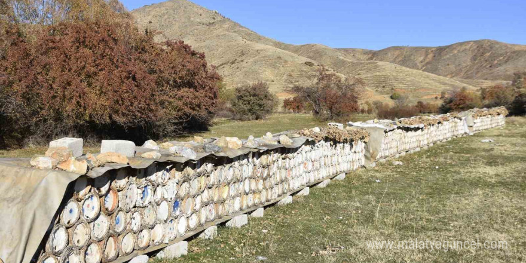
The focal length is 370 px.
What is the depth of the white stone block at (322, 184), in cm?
846.1
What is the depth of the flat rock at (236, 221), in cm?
540.6
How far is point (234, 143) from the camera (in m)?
5.621
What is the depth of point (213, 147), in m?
4.957
